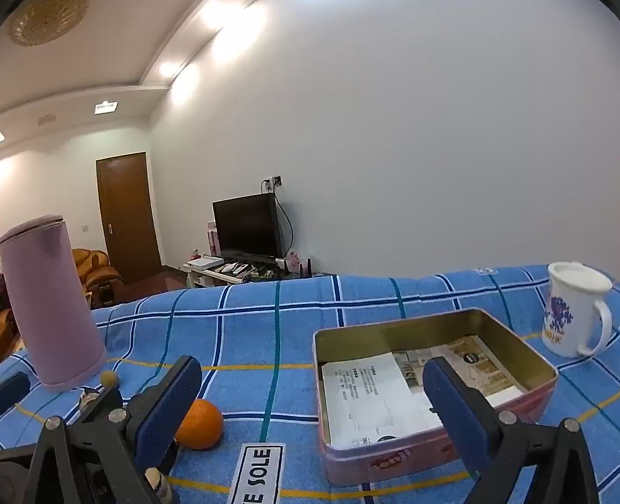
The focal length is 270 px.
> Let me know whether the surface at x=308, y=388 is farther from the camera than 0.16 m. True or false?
True
